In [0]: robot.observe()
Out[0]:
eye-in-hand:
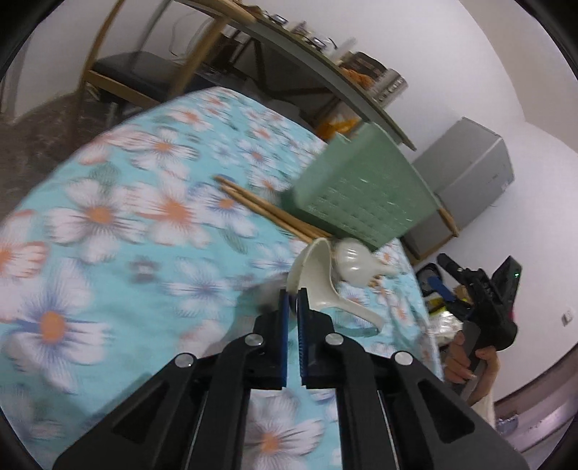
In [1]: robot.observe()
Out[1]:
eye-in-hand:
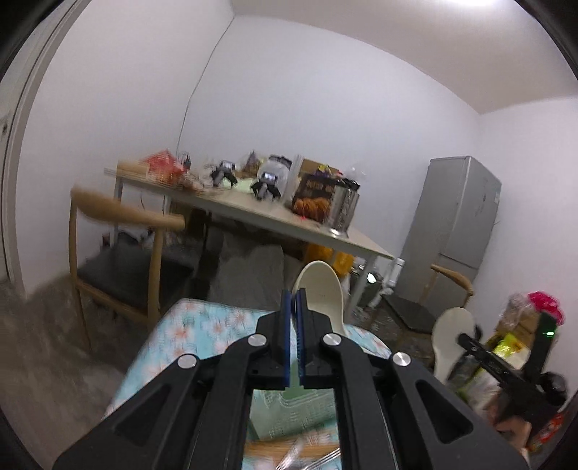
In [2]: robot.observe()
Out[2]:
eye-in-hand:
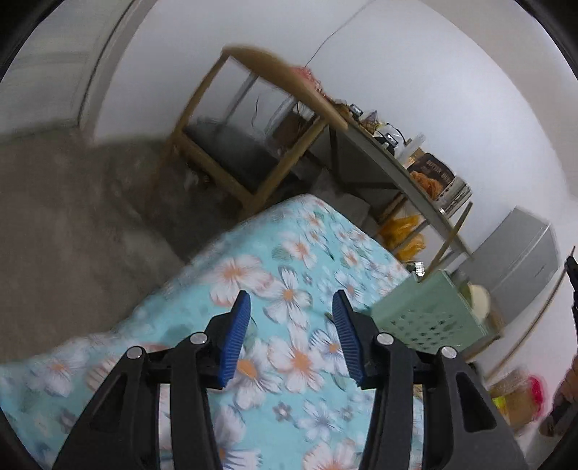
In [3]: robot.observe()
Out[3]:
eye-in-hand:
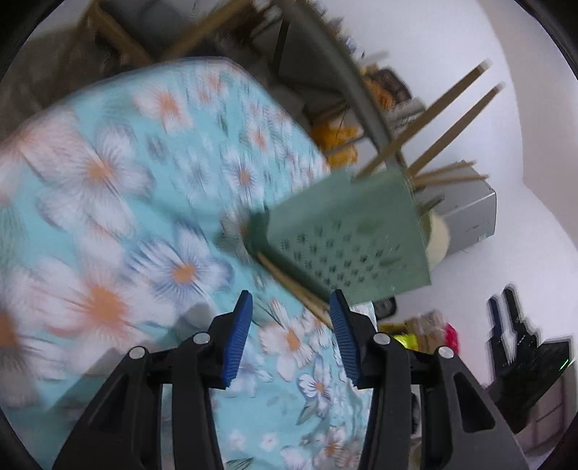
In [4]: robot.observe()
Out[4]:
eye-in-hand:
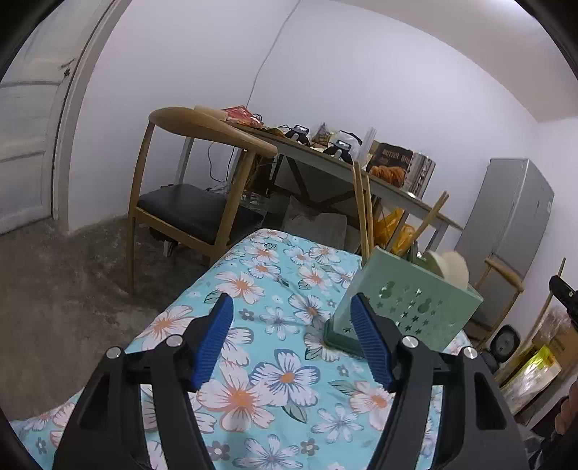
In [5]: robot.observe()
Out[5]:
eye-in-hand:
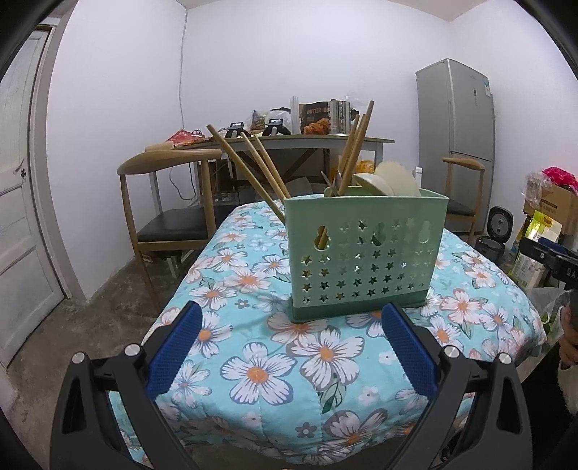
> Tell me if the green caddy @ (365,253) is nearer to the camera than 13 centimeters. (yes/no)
no
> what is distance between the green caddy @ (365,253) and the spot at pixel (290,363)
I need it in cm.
13.1 centimeters
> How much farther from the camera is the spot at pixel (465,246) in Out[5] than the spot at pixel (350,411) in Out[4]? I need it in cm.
20.2 centimeters
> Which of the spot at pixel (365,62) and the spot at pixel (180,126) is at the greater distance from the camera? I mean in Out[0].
the spot at pixel (365,62)
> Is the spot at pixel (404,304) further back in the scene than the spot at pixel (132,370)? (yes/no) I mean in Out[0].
yes
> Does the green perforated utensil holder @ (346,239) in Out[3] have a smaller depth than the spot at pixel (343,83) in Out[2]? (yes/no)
yes
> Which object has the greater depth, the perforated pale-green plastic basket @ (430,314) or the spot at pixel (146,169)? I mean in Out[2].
the spot at pixel (146,169)
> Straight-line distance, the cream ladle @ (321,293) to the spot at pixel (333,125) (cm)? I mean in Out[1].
209.3 centimeters
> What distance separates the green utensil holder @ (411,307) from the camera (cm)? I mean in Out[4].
23.0 centimeters
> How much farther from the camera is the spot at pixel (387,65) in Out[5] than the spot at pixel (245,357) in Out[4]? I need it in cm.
138.0 centimeters
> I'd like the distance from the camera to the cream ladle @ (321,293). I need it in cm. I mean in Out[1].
15.5 centimeters
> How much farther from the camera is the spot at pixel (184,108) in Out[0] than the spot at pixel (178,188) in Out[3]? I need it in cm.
9.6 centimeters
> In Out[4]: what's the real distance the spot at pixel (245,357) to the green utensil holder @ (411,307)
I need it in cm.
19.7 centimeters
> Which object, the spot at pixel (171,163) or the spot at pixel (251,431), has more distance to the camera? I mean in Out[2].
the spot at pixel (171,163)
